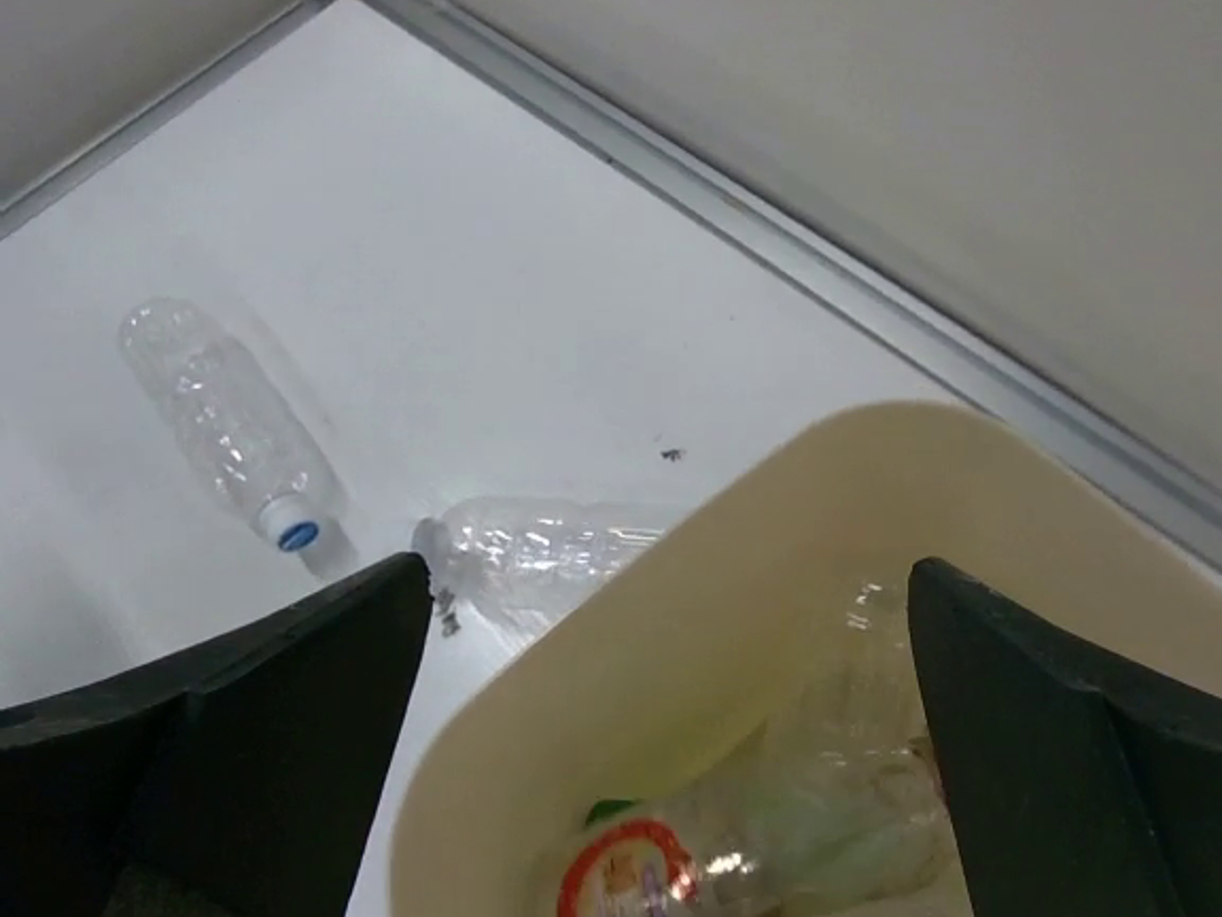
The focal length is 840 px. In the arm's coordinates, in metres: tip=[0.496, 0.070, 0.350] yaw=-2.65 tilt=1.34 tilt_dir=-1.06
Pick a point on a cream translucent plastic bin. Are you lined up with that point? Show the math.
Cream translucent plastic bin: at (662, 673)
Going straight down, the gripper lands at: (738, 781)
Gap right in the picture ~ -0.016 m
Gap up in the picture ~ 0.011 m
Picture right, in the arm's axes = (cos(yaw), sin(yaw)) = (cos(-2.65), sin(-2.65)) = (-0.882, -0.472)
Picture up, in the arm's axes = (-sin(yaw), cos(yaw)) = (0.472, -0.882)
Move = gap right * picture right + gap up * picture up = -0.016 * (-0.882, -0.472) + 0.011 * (0.472, -0.882) = (0.019, -0.002) m
Target = tip + move = (0.496, 0.070) + (0.019, -0.002) = (0.515, 0.068) m
Length of the move = sqrt(0.019**2 + (-0.002)**2) = 0.019 m
Lined up (within 0.02 m)? 0.019 < 0.02, so yes
